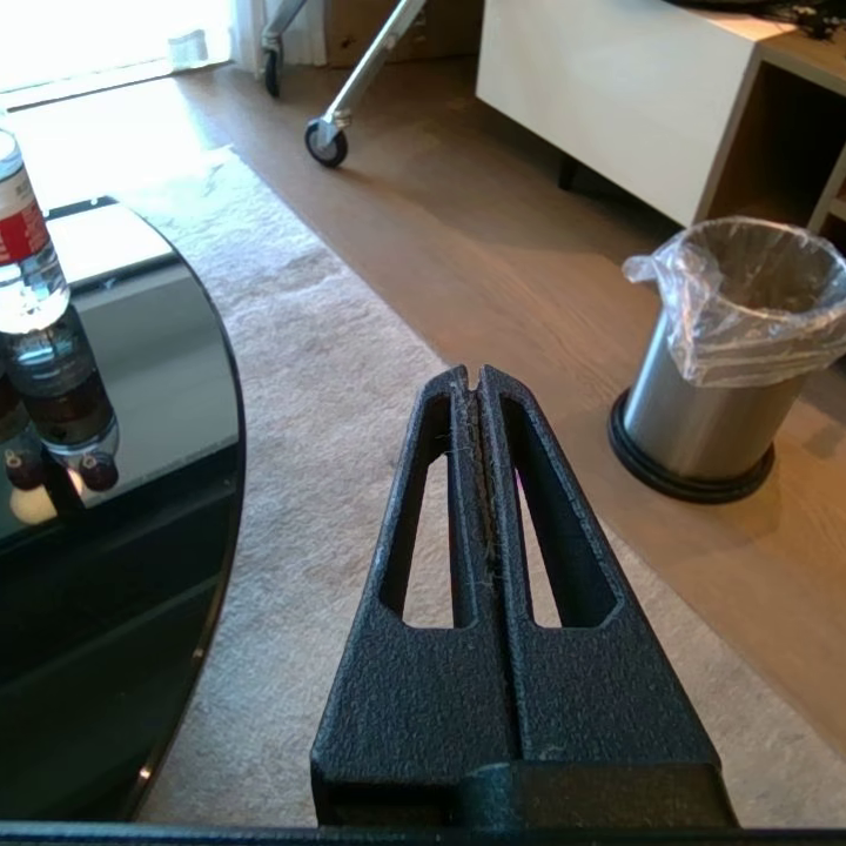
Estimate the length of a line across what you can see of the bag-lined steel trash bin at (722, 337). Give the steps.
True span ~ 36.6 cm
Endpoints: (620, 460), (810, 234)
Span in pixels = sqrt((810 - 620)**2 + (460 - 234)**2) = 295 px
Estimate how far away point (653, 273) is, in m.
0.848
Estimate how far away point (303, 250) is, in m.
1.395
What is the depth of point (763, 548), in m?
0.984
